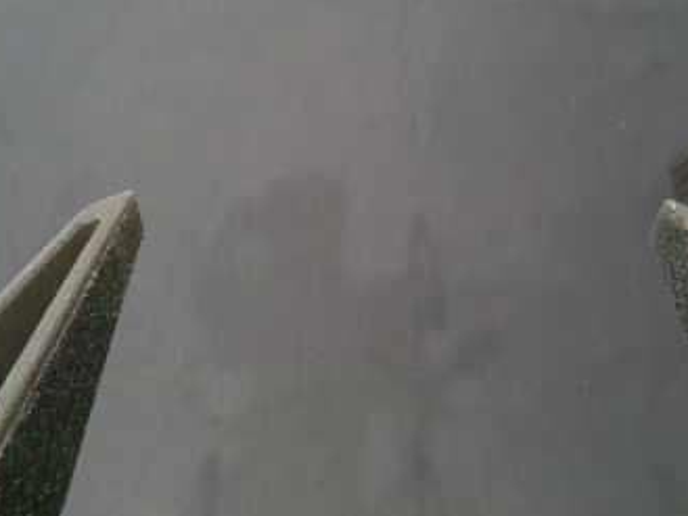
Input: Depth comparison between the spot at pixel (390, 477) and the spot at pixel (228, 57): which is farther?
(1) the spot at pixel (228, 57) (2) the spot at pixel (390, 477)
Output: (1) the spot at pixel (228, 57)
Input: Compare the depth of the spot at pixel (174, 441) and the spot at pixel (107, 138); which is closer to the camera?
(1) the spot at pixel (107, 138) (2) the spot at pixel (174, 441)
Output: (2) the spot at pixel (174, 441)
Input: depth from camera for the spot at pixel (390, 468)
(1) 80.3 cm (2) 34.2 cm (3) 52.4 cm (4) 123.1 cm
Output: (2) 34.2 cm
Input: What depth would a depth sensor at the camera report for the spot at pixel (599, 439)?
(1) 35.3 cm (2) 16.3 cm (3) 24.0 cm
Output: (1) 35.3 cm
